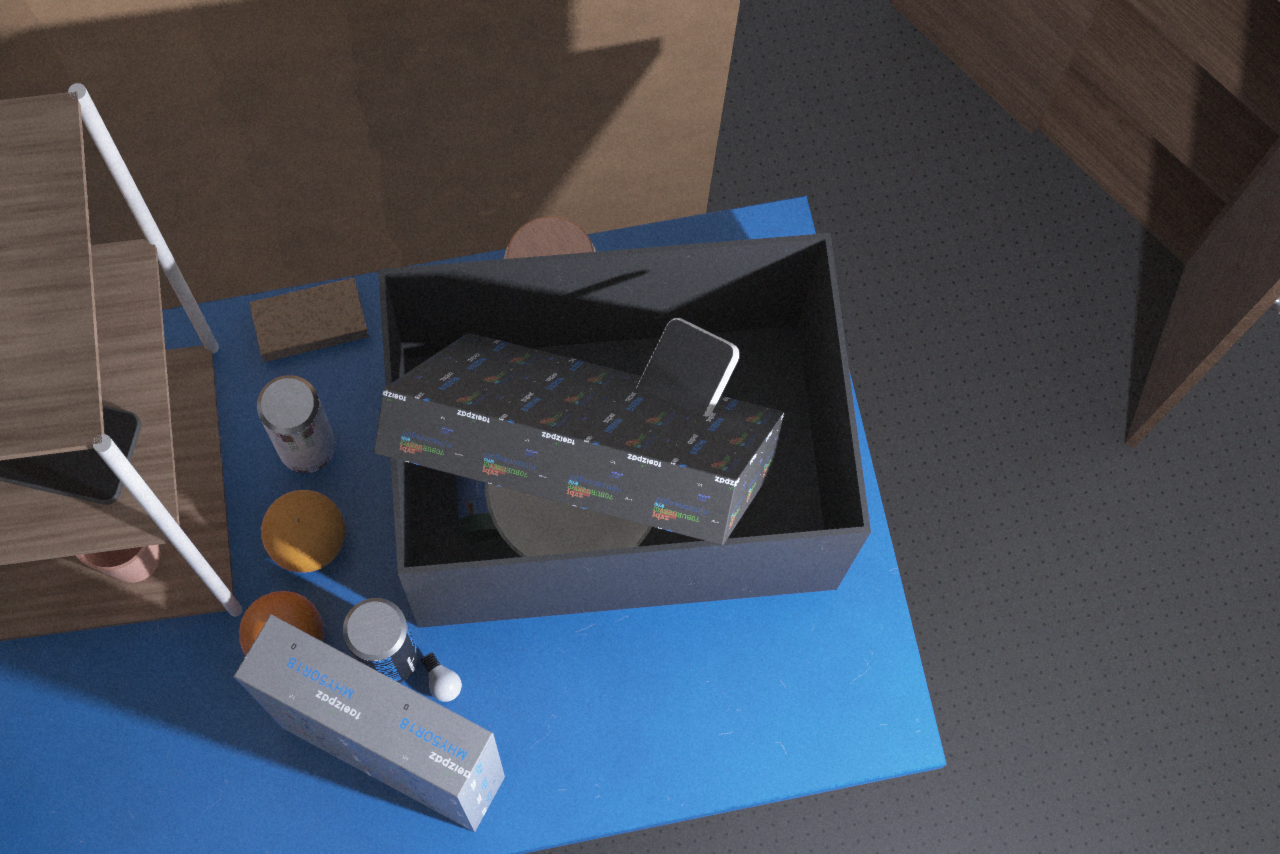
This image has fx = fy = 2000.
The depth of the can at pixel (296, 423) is 5.6 feet.
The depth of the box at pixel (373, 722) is 4.9 feet.
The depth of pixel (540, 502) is 5.9 feet.
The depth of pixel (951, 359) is 9.1 feet.
